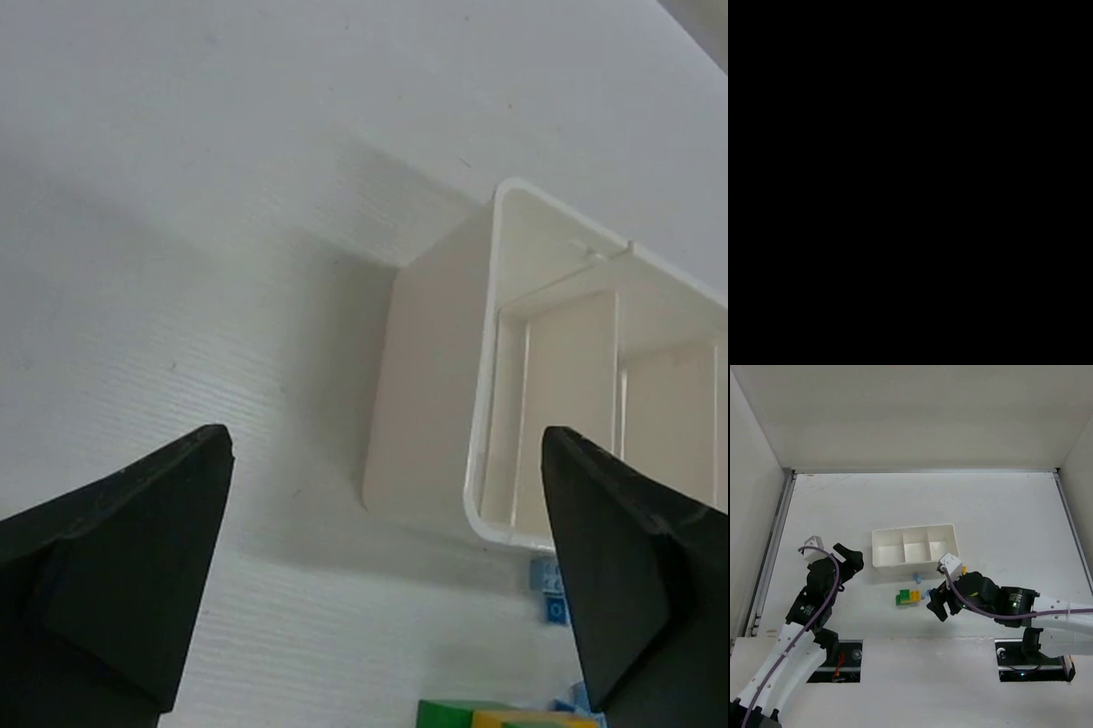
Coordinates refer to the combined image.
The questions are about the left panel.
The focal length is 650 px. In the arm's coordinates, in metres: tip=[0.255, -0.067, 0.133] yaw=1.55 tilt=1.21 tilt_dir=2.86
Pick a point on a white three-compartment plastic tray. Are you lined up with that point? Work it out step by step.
White three-compartment plastic tray: pixel (425, 393)
Spot straight below the gripper: (212, 477)
Offset right in the picture ≈ 0.067 m
Offset up in the picture ≈ 0.032 m
Picture right, in the arm's axes = (cos(yaw), sin(yaw)) = (cos(1.55), sin(1.55)) = (0.021, 1.000)
Picture up, in the arm's axes = (-sin(yaw), cos(yaw)) = (-1.000, 0.021)
Move = offset right × picture right + offset up × picture up = 0.067 × (0.021, 1.000) + 0.032 × (-1.000, 0.021) = (-0.031, 0.068) m
New position = tip + move = (0.255, -0.067) + (-0.031, 0.068) = (0.224, 0.001) m
Length of the move = √((-0.031)² + 0.068²) = 0.075 m
Lined up (within 0.02 m)? 0.075 ≥ 0.02, so no
